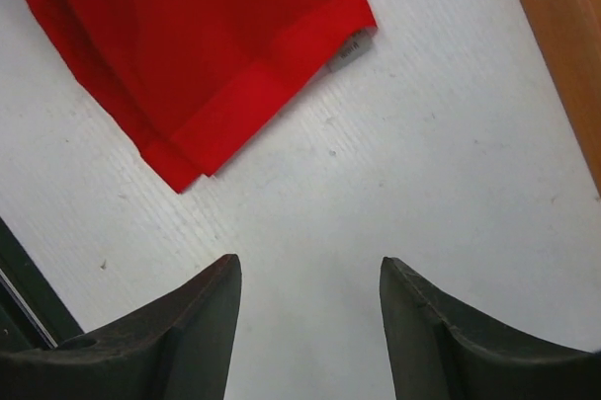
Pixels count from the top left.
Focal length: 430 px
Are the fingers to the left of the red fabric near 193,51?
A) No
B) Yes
A) No
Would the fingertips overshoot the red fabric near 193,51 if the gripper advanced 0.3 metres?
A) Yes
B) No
A) Yes
